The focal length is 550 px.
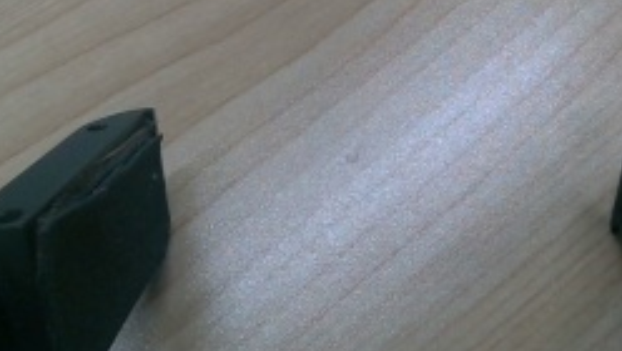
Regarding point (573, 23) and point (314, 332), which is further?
point (573, 23)

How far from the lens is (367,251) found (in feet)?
0.327

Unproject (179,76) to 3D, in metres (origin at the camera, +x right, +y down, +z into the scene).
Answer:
(-0.027, -0.021, 0.116)

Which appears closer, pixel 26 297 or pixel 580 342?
pixel 26 297

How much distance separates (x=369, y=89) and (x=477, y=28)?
29 mm

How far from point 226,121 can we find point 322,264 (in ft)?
0.115

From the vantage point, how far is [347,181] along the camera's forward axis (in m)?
0.105

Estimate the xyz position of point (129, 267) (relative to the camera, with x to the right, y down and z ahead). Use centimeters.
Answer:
(-2.6, 1.3, 8.2)

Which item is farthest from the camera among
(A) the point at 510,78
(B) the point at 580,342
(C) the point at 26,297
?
(A) the point at 510,78

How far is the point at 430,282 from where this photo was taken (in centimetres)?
9.7

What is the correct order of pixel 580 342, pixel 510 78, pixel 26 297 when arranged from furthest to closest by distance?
pixel 510 78, pixel 580 342, pixel 26 297

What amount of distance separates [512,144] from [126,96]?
7.9cm

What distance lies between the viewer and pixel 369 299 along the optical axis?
96 mm

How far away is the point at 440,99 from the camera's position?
0.362 feet

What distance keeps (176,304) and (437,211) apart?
50 mm

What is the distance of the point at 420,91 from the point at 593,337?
0.056 metres

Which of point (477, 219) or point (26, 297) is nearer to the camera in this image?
point (26, 297)

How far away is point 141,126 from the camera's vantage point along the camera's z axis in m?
0.088

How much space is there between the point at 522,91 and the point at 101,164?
81 mm

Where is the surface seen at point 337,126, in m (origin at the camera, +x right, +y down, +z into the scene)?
(0.005, -0.010, 0.109)

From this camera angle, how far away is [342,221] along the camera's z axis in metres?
0.102

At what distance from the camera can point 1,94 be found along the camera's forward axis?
116mm

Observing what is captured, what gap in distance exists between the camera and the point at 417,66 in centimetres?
11.4
